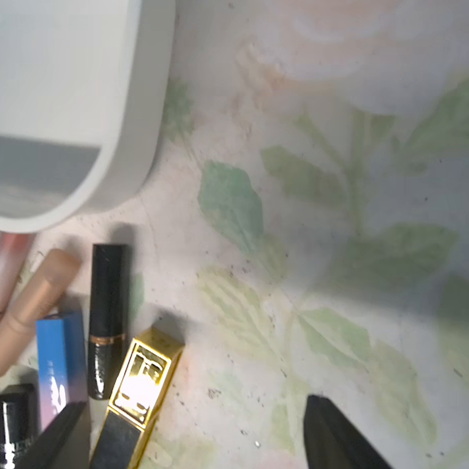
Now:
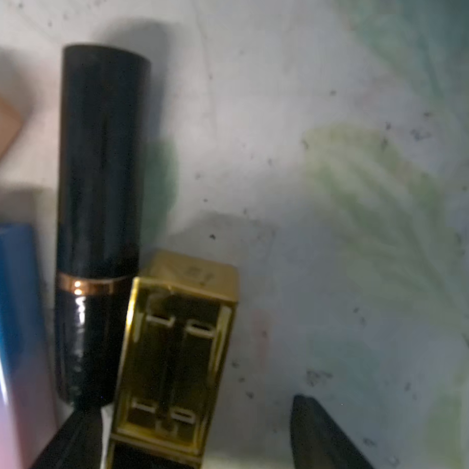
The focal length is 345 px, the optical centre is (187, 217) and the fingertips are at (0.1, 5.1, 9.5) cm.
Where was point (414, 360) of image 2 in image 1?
[260, 384]
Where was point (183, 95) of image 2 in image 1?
[145, 254]
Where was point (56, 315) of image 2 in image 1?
[89, 356]
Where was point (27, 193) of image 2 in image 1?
[78, 298]
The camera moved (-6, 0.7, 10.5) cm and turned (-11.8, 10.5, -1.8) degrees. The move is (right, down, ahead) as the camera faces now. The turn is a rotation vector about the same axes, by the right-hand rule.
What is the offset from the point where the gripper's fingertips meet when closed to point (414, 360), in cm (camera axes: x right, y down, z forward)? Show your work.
Same point in image 1: (260, 384)
Lens distortion: small
With the camera's turn undone = (260, 384) rotated by (11.8, -10.5, 1.8) degrees = (189, 302)
Shift in x = 189 − 414 = -225 px
Pixels from centre = 189 − 187 = 2 px
Depth = (focal length × move right − pixels from centre × move ahead) ÷ shift = (345 × (-6) − 2 × 10.5) ÷ (-225) = (-2070 − 21) ÷ (-225) = -2091 ÷ (-225) = 9.3 cm
Right of the camera ≈ 6.1 cm
Down from the camera ≈ 3.6 cm
Offset = (right, down, depth) − fingertips = (6.1, 3.6, 9.3) − (0.1, 5.1, 9.5) = (6.0, -1.5, -0.2) cm
Between the fingers? no
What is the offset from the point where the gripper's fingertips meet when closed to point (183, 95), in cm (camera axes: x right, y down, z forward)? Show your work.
Same point in image 1: (145, 254)
Lens distortion: small
With the camera's turn undone = (145, 254) rotated by (11.8, -10.5, 1.8) degrees = (78, 180)
Shift in x = 78 − 183 = -105 px
Pixels from centre = 78 − 187 = -109 px
Depth = (focal length × move right − pixels from centre × move ahead) ÷ shift = (345 × (-6) − (-109) × 10.5) ÷ (-105) = (-2070 − (-1144.5)) ÷ (-105) = -925.5 ÷ (-105) = 8.8 cm
Right of the camera ≈ -0.1 cm
Down from the camera ≈ -2.9 cm
Offset = (right, down, depth) − fingertips = (-0.1, -2.9, 8.8) − (0.1, 5.1, 9.5) = (-0.2, -8.0, -0.7) cm
Between the fingers? no
